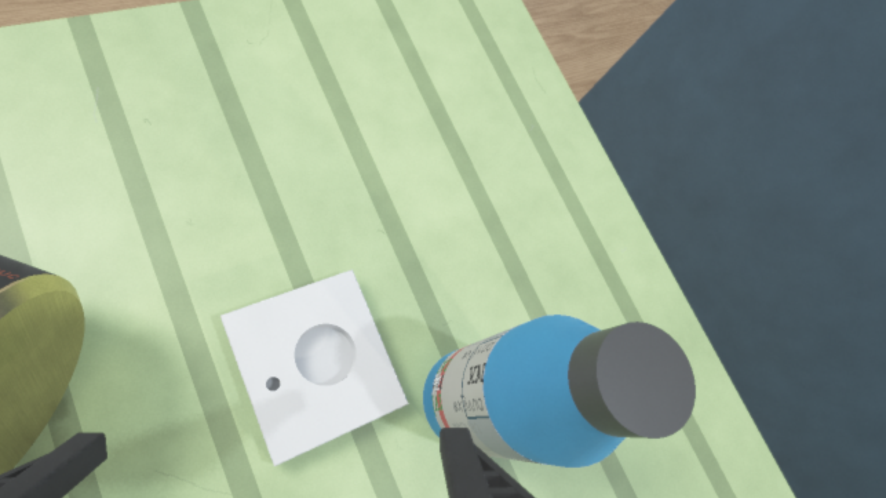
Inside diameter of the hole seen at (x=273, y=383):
0.6 centimetres
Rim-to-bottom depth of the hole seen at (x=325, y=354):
0.9 centimetres
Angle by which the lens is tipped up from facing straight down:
28°
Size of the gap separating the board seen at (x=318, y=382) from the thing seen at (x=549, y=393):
1.0 centimetres
